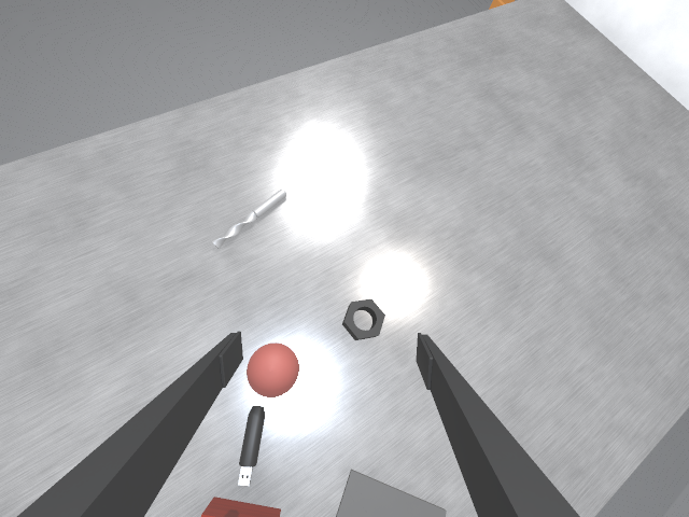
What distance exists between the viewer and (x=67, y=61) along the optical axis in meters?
1.096

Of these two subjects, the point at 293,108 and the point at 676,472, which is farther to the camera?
the point at 676,472

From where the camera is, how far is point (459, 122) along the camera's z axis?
14.76 inches

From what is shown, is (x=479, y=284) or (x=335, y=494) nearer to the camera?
(x=335, y=494)

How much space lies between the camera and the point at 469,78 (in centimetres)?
40.6

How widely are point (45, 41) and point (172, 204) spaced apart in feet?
4.835

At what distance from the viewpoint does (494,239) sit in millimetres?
322

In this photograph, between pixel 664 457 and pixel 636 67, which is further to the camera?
pixel 664 457

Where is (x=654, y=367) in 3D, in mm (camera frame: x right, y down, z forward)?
(306, 108, 294)

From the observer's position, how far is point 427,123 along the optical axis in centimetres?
36.8

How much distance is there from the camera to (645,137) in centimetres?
40.9

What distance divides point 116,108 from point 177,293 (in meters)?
1.175

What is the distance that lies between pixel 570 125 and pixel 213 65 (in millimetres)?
1276

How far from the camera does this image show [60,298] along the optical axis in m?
0.249

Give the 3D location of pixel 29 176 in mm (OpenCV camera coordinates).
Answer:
(-298, -78, 281)

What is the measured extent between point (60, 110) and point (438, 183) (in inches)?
53.16

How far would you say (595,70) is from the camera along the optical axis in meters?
0.446
